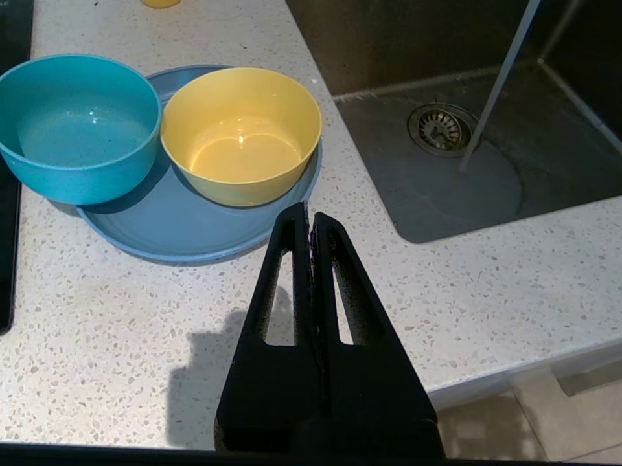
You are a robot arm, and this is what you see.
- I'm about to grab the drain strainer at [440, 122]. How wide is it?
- ~10 centimeters
